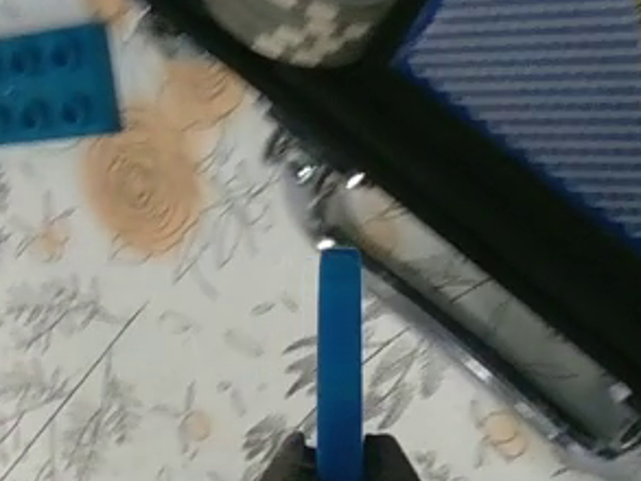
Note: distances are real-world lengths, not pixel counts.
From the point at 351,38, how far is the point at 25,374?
0.602 ft

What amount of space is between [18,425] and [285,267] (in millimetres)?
130

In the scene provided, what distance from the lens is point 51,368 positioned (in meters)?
0.32

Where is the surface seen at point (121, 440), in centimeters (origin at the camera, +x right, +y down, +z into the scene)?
(-6.6, 6.7, 31.2)

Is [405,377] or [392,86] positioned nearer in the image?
[392,86]

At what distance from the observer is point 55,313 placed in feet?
1.03

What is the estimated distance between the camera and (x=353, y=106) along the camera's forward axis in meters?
0.21

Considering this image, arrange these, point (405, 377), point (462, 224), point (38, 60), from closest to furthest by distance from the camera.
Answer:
point (462, 224), point (405, 377), point (38, 60)

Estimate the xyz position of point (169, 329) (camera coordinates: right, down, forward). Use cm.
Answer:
(-4.7, 2.8, 29.3)

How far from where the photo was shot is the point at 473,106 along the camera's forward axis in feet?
0.67

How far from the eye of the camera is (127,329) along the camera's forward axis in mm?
301

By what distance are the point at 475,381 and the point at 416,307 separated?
26 millimetres

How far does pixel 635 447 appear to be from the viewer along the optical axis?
0.23 m

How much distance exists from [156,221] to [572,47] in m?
0.14

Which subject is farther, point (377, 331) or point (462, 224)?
point (377, 331)

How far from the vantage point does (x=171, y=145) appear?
280mm

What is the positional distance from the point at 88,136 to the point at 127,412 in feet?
0.29

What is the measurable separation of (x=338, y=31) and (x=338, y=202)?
6.0 cm

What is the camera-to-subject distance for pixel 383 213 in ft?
0.82

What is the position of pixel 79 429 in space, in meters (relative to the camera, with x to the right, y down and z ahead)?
(-0.082, 0.065, 0.320)

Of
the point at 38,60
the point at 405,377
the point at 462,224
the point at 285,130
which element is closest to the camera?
the point at 462,224

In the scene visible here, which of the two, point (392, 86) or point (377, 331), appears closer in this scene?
point (392, 86)

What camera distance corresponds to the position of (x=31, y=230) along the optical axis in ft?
1.02
